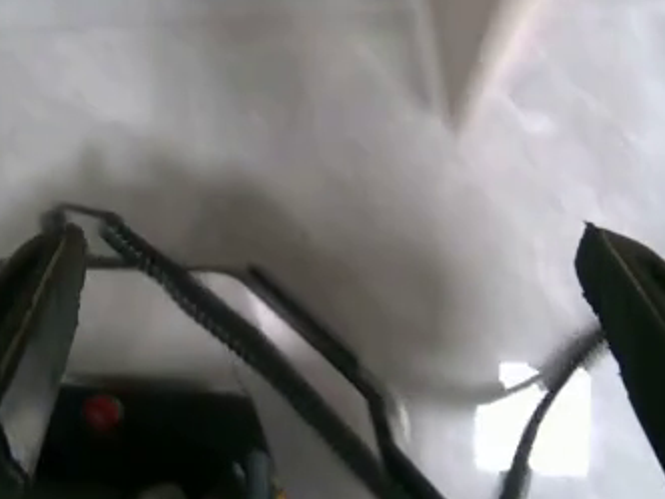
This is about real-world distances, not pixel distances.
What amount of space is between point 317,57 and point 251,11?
9.3 cm

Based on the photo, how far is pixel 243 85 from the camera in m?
0.742

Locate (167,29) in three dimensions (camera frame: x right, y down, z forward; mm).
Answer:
(-192, -255, 750)

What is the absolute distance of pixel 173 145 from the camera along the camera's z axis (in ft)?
2.479

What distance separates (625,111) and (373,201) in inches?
10.76

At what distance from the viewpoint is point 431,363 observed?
741 millimetres

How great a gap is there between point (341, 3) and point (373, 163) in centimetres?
17.8

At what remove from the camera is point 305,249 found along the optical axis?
0.746 metres

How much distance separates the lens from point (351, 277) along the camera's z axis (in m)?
0.742

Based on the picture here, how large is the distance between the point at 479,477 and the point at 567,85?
0.440 m

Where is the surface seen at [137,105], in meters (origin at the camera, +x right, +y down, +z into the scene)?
(-0.230, -0.170, 0.759)

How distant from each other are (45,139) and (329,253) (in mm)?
374

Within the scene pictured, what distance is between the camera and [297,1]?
0.728 meters

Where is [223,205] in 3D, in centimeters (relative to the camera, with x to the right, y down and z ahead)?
(-12.7, -5.1, 75.3)

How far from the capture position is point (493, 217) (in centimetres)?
71.6

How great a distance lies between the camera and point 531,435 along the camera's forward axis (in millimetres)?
738

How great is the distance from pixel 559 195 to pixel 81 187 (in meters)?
0.546

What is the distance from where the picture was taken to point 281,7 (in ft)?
2.398
